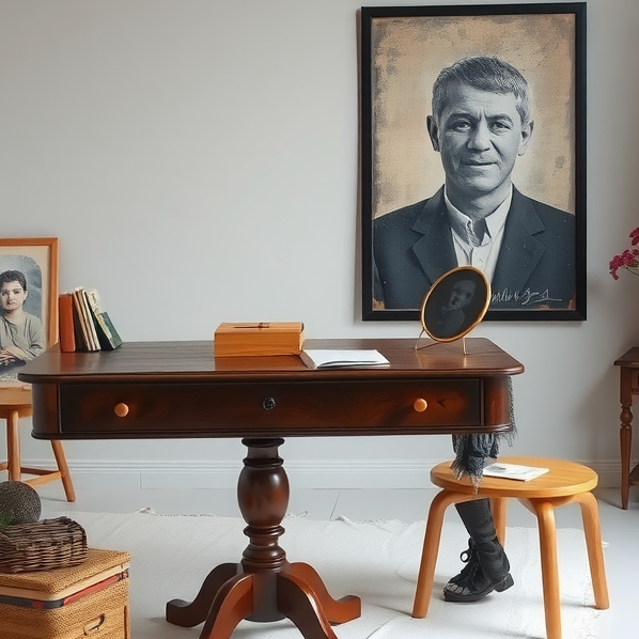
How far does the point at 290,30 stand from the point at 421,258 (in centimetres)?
115

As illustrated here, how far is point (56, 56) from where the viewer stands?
5320 millimetres

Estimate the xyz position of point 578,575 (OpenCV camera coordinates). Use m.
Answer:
(0.85, 0.84, 4.11)

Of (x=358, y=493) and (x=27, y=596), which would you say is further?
(x=358, y=493)

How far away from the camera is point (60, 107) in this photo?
5.34 m

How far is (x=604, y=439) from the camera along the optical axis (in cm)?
537

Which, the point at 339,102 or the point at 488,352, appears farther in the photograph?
the point at 339,102

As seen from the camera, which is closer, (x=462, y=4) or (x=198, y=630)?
(x=198, y=630)

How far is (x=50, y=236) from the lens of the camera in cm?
540

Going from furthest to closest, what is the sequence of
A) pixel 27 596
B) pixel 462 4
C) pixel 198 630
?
pixel 462 4 > pixel 198 630 > pixel 27 596

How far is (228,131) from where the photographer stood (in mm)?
5315

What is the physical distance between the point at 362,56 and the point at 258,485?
2.49 metres

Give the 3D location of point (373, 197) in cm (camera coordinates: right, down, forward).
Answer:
(23, -53, 528)

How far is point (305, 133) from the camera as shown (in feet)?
17.4

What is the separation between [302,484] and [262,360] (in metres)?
2.26

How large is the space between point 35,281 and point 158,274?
560mm

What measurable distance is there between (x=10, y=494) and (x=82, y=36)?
285 centimetres

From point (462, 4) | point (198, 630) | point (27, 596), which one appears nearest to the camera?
point (27, 596)

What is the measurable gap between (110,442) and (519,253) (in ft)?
6.56

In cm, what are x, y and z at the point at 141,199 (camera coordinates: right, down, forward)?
(-79, -53, 536)

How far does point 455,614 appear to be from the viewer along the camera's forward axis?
3.71 meters

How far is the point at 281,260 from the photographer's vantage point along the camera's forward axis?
5357mm

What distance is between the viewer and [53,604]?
289 centimetres
